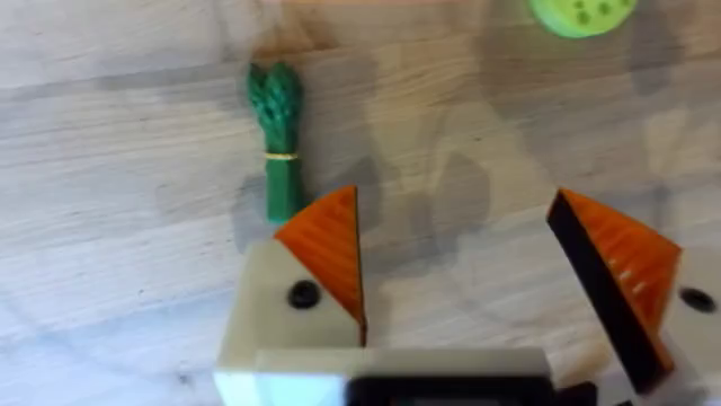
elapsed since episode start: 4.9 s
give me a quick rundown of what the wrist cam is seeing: An open gripper with orange ridged finger pads is over a pale wood-grain surface. A green toy-like bunch of asparagus with a yellowish band lies near the left finger. Part of a bright lime-green round item with dark spots shows at the top edge.
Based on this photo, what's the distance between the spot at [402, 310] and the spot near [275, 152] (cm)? 15 centimetres
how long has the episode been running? It's been running for 4.9 s.
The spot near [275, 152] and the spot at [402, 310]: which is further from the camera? The spot at [402, 310]
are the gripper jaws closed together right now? No, they're open.
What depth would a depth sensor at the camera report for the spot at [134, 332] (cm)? 26 centimetres
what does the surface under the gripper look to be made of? Light-coloured wood.
